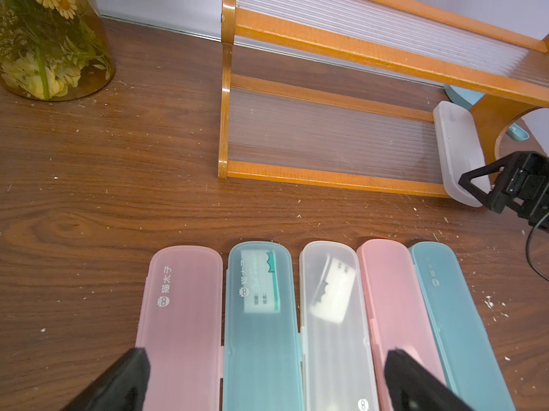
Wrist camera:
To bring the jaws onto the frosted case at 338,367 vertically in the wrist view, the gripper should travel 5.6 in down.
To bring the jaws onto the teal pencil case at 263,384 vertically in the wrist view, the gripper should travel 5.3 in down.
Aligning the TCP with the pink pencil case at 178,336 requires a shift to the left.
To center on the frosted case at 338,367, the arm must translate right.
The left-right offset of the teal pencil case at 263,384 with respect to the end effector is 0.4 in to the left.
The approach-axis offset between the TCP and the teal pencil case at 263,384 is 2.6 in.
Looking down the gripper's axis, the fingertips are behind the pink pencil case at 178,336 by 3.4 in.
The camera sees the frosted case at 338,367 at a depth of 9.4 in.
